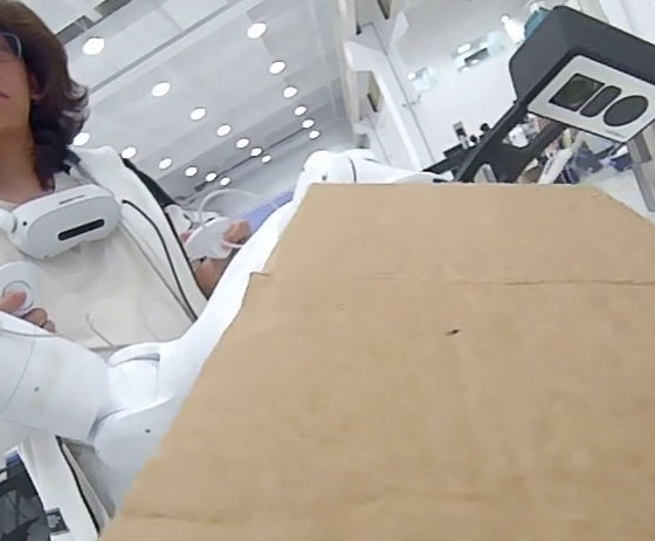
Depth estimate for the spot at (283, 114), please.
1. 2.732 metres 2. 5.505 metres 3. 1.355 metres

2. 5.505 metres

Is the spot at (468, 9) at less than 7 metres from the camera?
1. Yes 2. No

1. Yes

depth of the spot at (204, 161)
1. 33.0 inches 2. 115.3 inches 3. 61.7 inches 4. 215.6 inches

4. 215.6 inches

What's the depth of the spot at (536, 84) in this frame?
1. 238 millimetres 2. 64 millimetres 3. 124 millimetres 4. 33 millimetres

1. 238 millimetres

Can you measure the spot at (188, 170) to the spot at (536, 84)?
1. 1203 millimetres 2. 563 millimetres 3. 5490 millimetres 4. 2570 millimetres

3. 5490 millimetres

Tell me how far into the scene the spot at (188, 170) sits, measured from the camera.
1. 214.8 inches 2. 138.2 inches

1. 214.8 inches

